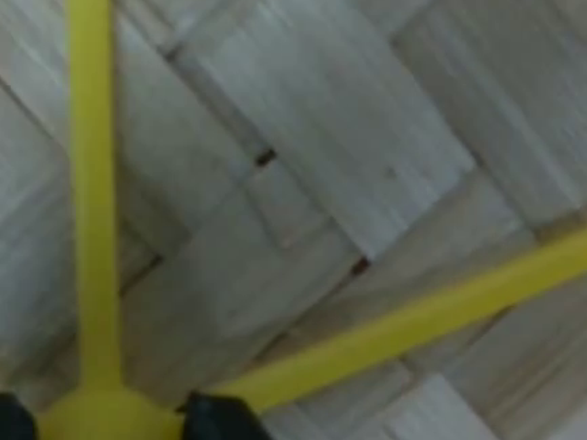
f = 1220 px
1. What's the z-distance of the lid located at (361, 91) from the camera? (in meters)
The depth is 0.125 m.
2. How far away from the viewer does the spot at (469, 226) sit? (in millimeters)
The spot at (469, 226) sits about 133 mm away.
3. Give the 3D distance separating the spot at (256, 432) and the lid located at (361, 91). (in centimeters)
Approximately 3.7 cm.
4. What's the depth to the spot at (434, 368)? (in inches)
5.5 in, roughly.
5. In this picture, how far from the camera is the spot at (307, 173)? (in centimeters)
Approximately 12.6 cm.
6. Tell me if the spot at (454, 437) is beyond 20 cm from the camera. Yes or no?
no
